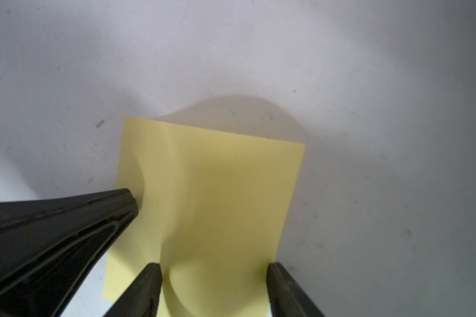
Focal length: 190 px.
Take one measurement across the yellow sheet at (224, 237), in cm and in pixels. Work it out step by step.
Real span ≈ 7.7 cm
Opposite edges: (131, 223), (277, 246)
Apparent span = √((277 − 131)² + (246 − 223)²) = 148 px
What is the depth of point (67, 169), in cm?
11.3
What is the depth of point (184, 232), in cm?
9.5
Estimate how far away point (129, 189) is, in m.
0.10
